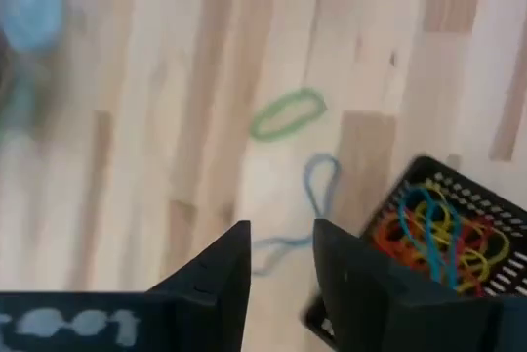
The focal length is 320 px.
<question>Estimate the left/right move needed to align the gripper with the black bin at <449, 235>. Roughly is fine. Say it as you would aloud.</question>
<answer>right by fourteen centimetres</answer>
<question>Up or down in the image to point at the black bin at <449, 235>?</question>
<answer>down</answer>
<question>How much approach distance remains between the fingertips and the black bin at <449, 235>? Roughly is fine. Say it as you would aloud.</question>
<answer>twelve centimetres</answer>
